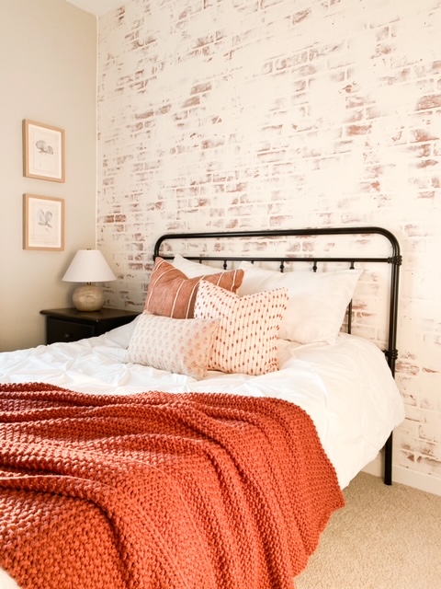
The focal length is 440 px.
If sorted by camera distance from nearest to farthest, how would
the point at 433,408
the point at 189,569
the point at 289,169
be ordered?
the point at 189,569 < the point at 433,408 < the point at 289,169

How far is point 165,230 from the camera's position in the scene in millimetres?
2998

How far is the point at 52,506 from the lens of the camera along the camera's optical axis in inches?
27.7

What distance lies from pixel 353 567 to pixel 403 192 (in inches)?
61.0

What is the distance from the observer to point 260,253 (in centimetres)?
253

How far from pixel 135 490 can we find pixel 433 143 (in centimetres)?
190

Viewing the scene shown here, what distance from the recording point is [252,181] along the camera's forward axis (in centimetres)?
255

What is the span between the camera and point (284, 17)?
237cm

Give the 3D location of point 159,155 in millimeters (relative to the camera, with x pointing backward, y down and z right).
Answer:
(-2998, -936, -414)

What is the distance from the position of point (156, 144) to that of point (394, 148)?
5.25 ft

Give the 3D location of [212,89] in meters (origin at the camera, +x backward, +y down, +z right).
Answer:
(-2.70, -1.24, -0.05)

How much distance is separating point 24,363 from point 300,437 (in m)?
1.19

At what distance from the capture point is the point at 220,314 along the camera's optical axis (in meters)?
1.79

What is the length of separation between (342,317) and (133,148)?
199cm

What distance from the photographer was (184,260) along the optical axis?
262 centimetres

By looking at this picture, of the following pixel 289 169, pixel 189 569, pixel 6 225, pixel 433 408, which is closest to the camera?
pixel 189 569

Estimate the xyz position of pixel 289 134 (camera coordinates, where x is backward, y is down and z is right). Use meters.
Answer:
(-2.38, -0.86, 0.37)

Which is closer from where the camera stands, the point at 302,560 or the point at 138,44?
the point at 302,560

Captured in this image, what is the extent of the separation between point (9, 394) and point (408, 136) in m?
1.93

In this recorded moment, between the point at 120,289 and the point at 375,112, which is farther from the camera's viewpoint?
the point at 120,289

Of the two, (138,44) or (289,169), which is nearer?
(289,169)

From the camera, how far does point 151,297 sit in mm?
2195

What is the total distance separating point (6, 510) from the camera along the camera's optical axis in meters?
0.70
